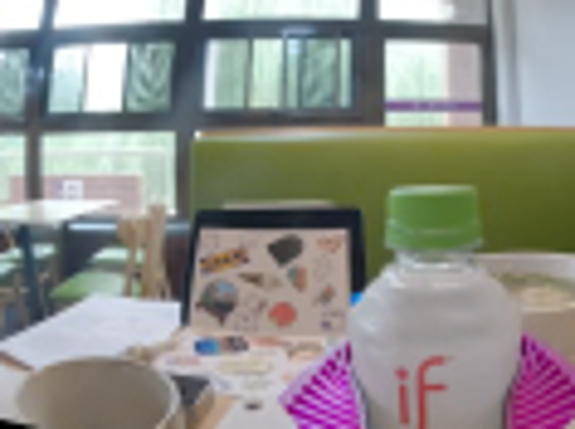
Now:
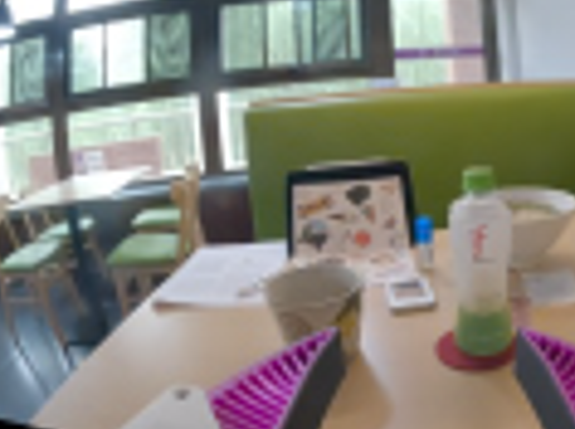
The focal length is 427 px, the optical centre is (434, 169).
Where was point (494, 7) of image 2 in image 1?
[494, 57]
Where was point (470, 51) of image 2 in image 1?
[467, 105]
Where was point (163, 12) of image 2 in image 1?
[147, 40]
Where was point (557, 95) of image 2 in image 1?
[566, 142]
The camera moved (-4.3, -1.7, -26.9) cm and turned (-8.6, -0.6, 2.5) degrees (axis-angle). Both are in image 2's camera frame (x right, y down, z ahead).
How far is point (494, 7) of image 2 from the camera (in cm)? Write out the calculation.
Match in image 1: (494, 57)
Lens distortion: too large to triangulate
Depth by eye ≈ 337.7 cm
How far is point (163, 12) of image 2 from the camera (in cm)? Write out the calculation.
Match in image 1: (147, 40)
Lens distortion: too large to triangulate
Depth by eye ≈ 264.3 cm
